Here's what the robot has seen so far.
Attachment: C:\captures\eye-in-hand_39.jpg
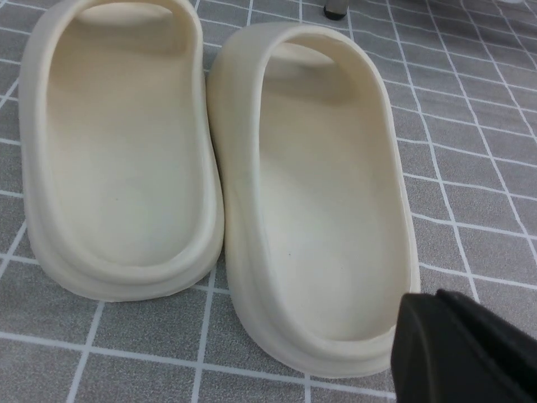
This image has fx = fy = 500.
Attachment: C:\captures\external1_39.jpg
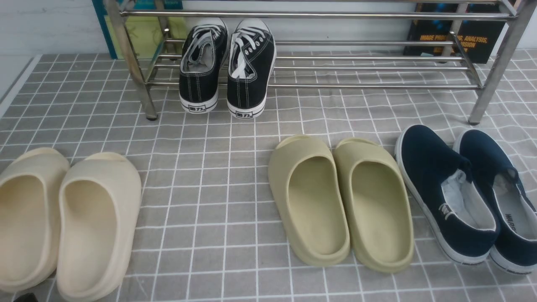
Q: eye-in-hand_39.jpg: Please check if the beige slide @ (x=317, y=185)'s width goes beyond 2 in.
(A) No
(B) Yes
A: B
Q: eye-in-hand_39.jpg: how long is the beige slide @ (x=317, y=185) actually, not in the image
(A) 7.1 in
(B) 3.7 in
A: A
